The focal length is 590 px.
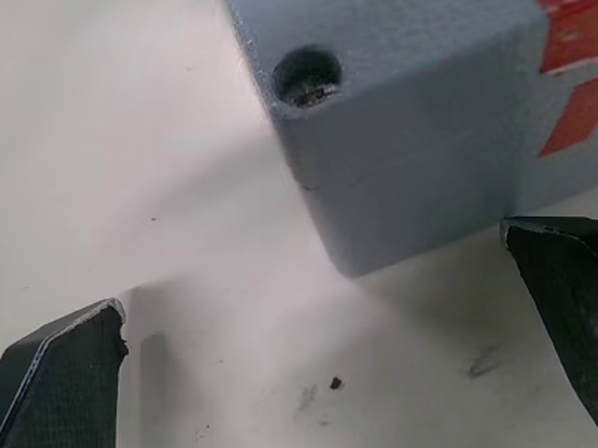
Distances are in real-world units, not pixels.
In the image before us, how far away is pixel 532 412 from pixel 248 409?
46 millimetres

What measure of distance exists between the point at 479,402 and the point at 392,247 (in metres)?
0.029

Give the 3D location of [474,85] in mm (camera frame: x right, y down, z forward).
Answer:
(18, -14, 62)

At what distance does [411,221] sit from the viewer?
89 mm

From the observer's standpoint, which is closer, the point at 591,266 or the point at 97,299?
the point at 591,266

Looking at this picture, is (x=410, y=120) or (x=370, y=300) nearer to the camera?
(x=410, y=120)

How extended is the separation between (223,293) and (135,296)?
17 millimetres

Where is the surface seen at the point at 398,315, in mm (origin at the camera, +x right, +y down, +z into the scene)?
(17, 16, 103)

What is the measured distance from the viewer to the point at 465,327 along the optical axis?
101 mm

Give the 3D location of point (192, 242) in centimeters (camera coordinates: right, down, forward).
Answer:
(-2.1, 0.4, 11.3)

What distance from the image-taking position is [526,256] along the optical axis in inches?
3.80

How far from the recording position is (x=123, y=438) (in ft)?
0.329

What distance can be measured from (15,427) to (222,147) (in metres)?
0.070

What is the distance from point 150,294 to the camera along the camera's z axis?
4.32 inches

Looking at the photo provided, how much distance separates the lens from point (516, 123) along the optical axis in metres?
0.071

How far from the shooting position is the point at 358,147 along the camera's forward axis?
0.066 metres

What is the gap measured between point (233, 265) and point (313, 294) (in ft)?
0.053

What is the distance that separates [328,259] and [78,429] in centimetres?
5.1

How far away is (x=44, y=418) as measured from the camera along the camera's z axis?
0.230 feet

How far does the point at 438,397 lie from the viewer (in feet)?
0.319

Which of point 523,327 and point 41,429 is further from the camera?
point 523,327
